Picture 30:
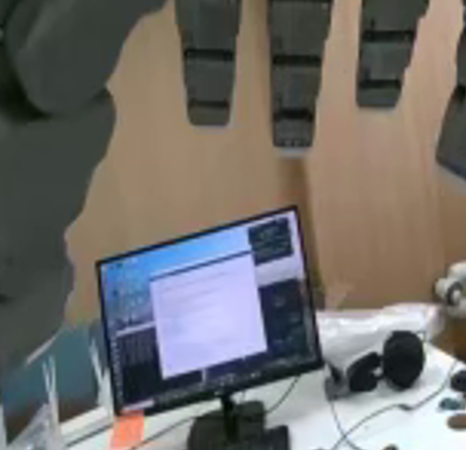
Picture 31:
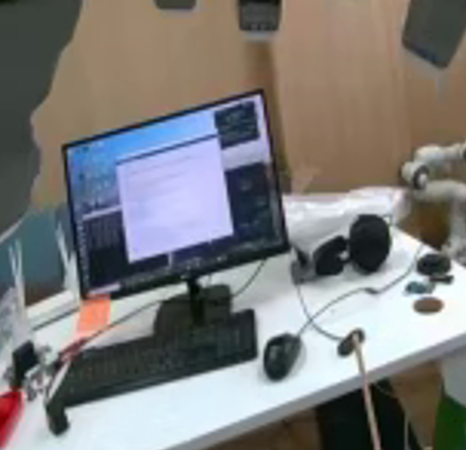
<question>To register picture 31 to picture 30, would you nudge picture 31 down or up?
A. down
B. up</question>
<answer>A</answer>
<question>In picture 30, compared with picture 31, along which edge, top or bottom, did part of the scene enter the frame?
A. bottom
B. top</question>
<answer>B</answer>
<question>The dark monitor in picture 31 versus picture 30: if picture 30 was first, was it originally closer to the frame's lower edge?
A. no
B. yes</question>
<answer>B</answer>
